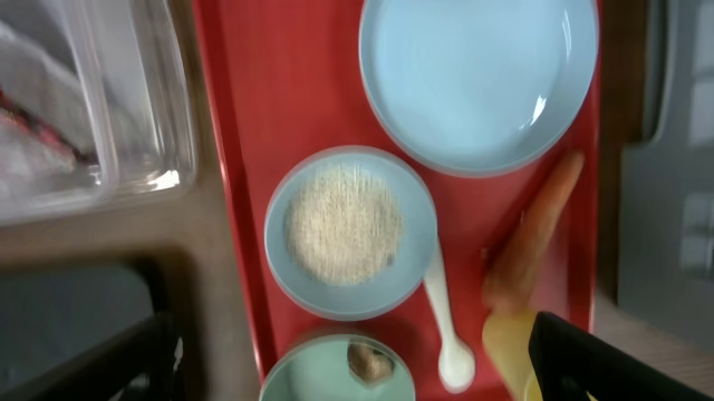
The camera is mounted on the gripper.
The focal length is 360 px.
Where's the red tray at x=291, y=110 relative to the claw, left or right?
Left

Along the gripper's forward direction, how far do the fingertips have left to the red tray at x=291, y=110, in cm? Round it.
Approximately 20cm

